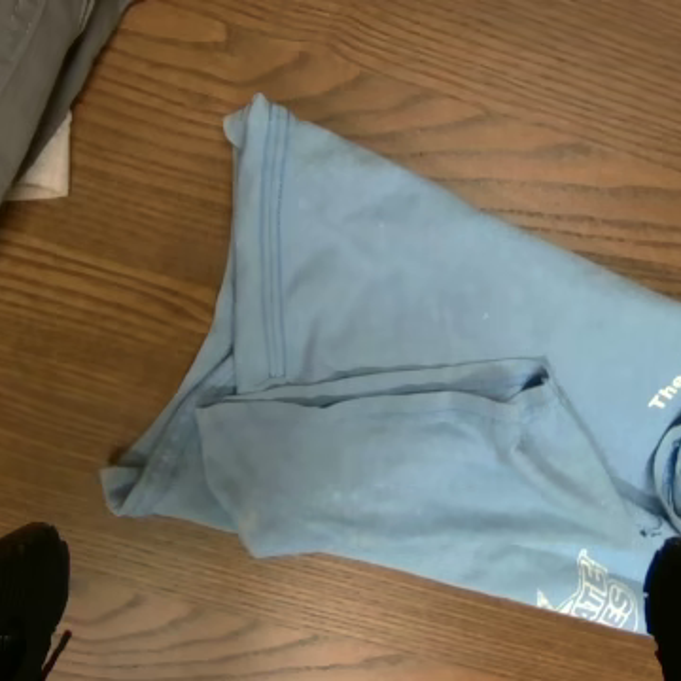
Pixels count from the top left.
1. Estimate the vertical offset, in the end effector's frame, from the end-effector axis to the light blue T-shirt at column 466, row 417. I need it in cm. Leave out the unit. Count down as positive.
+9.5
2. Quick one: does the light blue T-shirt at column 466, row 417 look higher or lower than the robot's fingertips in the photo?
higher
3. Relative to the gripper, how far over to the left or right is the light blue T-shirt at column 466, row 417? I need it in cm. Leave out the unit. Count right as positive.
+5.2
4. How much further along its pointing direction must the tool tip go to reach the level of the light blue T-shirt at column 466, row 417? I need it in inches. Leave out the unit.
7.3
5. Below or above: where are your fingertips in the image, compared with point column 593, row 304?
below
